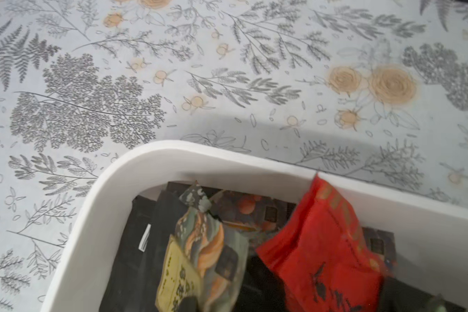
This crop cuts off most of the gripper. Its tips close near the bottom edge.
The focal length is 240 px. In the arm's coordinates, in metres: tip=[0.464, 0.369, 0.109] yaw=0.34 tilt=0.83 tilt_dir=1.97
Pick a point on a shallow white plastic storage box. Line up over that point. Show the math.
Shallow white plastic storage box: at (124, 169)
Going straight down, the gripper lands at: (204, 308)
Error right in the image ~ -0.049 m
Error up in the image ~ 0.066 m
Image right, in the arm's axes = (cos(yaw), sin(yaw)) = (cos(0.34), sin(0.34)) = (0.943, 0.333)
Image up, in the arm's axes = (-sin(yaw), cos(yaw)) = (-0.333, 0.943)
Move = error right * image right + error up * image up = -0.049 * (0.943, 0.333) + 0.066 * (-0.333, 0.943) = (-0.068, 0.046) m
Goal = tip + move = (0.464, 0.369) + (-0.068, 0.046) = (0.396, 0.415) m
Length of the move = sqrt((-0.068)**2 + 0.046**2) = 0.082 m
Lined up before moving (within 0.02 m)? 0.082 >= 0.02, so no
